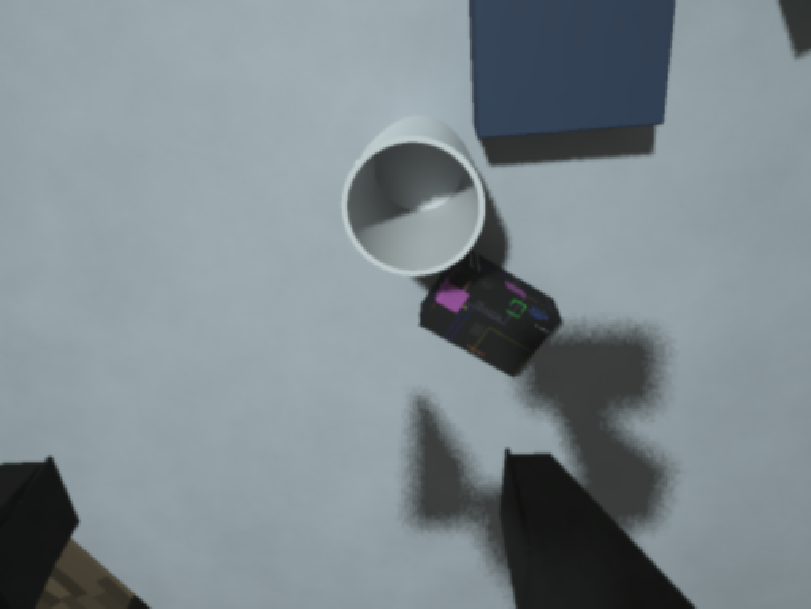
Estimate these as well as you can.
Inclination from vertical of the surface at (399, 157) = 90°
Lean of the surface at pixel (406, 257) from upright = 1°
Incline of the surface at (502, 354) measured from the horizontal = 0°
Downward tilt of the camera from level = 64°
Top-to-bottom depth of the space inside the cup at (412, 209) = 7 cm
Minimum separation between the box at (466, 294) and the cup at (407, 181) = 2 cm
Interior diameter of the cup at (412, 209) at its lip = 5 cm
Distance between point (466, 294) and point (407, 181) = 6 cm
